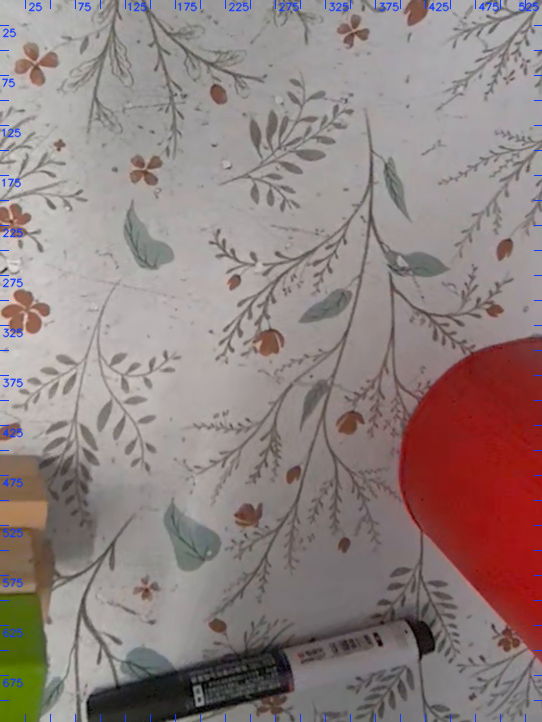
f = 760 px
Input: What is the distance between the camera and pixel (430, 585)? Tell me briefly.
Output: 40.4 centimeters, roughly.
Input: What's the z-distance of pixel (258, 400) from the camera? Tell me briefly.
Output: That's 33.3 centimeters.
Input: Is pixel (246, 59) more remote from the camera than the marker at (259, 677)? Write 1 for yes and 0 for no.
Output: 0
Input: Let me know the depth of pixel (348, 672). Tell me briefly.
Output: The depth is 38.5 centimeters.
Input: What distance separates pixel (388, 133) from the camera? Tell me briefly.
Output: Roughly 30.2 centimeters from the viewpoint.
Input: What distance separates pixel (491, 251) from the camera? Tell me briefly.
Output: Maybe 34.1 centimeters.
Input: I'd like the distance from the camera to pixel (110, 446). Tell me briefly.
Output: Pixel (110, 446) sits about 32.0 centimeters away.
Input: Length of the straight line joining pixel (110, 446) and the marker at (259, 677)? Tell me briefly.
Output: The distance is about 12.2 centimeters.
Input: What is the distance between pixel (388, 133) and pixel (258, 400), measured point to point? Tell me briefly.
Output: Close to 12.1 centimeters.
